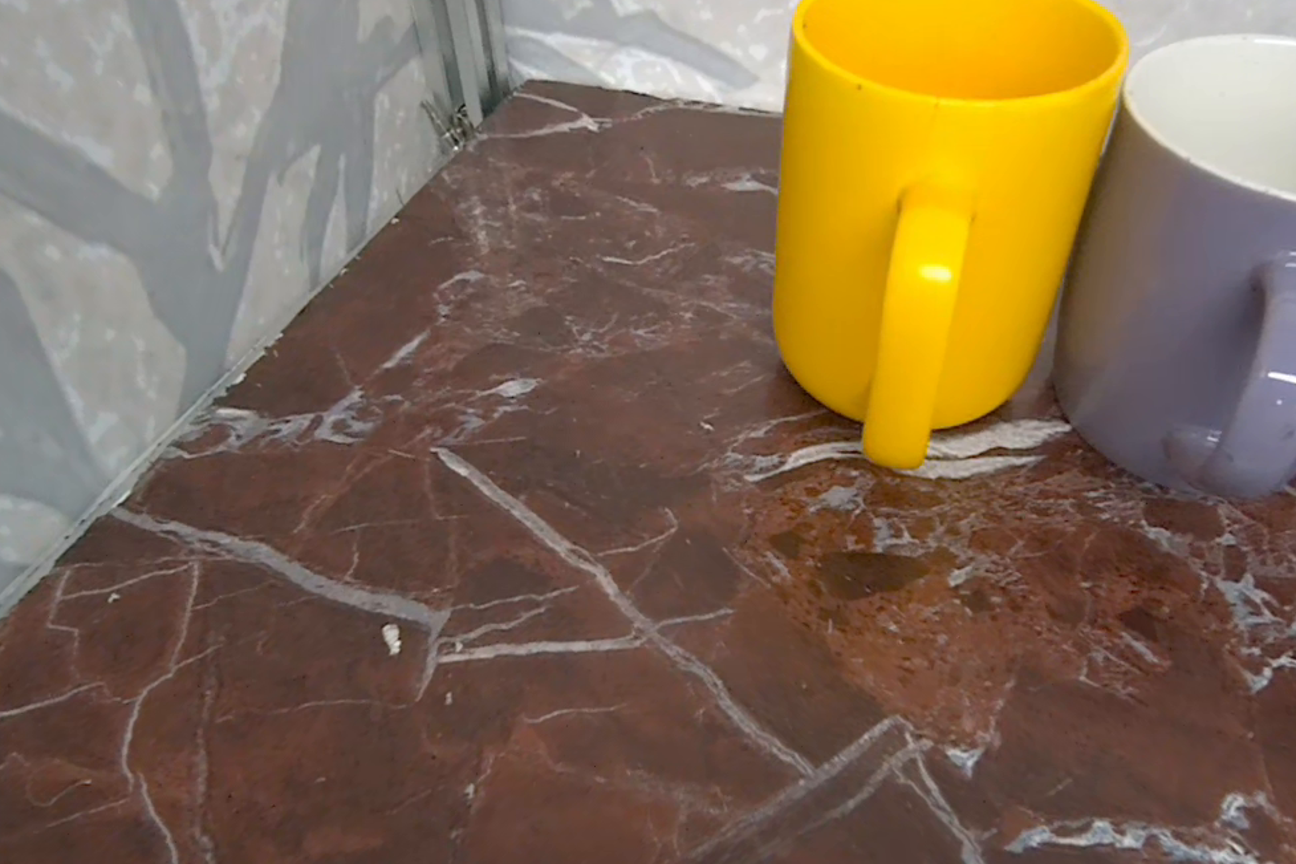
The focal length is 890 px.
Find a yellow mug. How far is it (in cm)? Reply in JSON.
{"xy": [946, 195], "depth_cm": 19.5}
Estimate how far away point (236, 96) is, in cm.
34.8
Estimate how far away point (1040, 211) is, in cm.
21.1
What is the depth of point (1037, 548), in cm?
23.7
